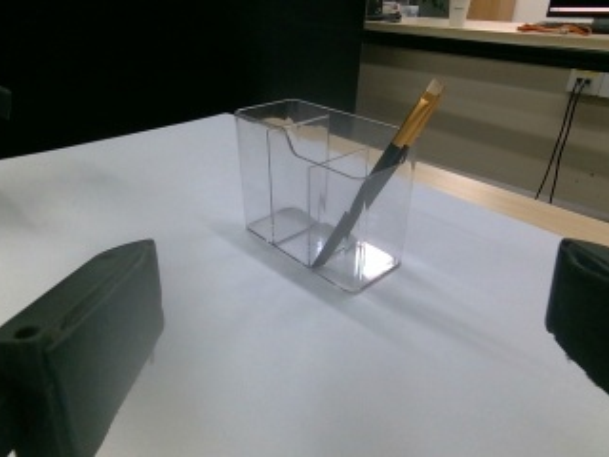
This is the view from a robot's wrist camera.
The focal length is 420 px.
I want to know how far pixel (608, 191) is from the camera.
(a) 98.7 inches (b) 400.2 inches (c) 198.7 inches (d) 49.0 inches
d

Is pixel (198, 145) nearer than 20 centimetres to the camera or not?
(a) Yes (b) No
b

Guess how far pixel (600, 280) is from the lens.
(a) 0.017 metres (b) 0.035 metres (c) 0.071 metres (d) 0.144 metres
c

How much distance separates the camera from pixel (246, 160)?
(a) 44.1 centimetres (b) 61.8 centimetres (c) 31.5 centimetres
c

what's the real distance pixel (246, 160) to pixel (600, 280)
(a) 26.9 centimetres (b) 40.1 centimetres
a

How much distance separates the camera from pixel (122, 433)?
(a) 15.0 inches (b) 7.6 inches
b

